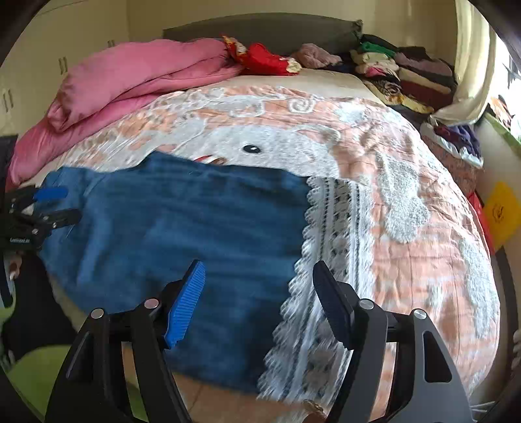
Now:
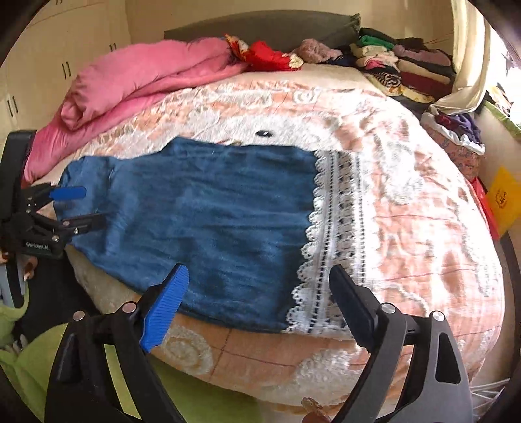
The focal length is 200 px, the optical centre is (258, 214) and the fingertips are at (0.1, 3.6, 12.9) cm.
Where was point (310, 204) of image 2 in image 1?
[298, 248]
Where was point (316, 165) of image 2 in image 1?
[308, 196]
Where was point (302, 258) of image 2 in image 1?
[280, 318]
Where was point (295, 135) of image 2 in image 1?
[287, 152]
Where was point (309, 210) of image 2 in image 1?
[296, 256]
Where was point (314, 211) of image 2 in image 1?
[302, 257]
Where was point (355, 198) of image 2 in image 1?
[351, 242]
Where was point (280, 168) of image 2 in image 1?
[265, 198]
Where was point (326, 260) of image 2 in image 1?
[308, 322]
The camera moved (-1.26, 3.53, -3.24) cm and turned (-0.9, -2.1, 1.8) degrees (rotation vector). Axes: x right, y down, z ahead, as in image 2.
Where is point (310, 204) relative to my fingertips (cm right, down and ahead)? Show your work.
Same point in image 1: (298, 248)
Lens distortion: small
Without the rotation = (298, 248) rotated by (0.9, 2.1, -1.8) degrees = (307, 244)
Parallax in y = 244 - 204 = 40 px
Pixels from centre = 244 - 214 = 30 px
Depth = (focal length * move down - pixels from centre * move ahead) / parallax = (200 * 3.53 - 30 * (-3.24)) / 40 = (706 - (-97.2)) / 40 = 803.2 / 40 = 20.1 cm
Right of the camera = (x - centre x) * depth / focal length = (310 - 258) * 20.1 / 200 = 5.2 cm
Down from the camera = (y - centre y) * depth / focal length = (204 - 214) * 20.1 / 200 = -1.0 cm
From the fingertips = (right, down, depth) - fingertips = (5.2, -1.0, 20.1) - (0.1, 3.6, 12.9) = (5.1, -4.6, 7.2) cm
Between the fingers? no
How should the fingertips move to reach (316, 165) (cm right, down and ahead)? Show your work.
Same point in image 1: (308, 196)
Lens distortion: too large to triangulate
Depth: about 22.5 cm
Right of the camera: about 6.8 cm
Down from the camera: about -5.8 cm
From the fingertips = (right, down, depth) - fingertips = (6.8, -5.8, 22.5) - (0.1, 3.6, 12.9) = (6.7, -9.4, 9.6) cm
Between the fingers? no
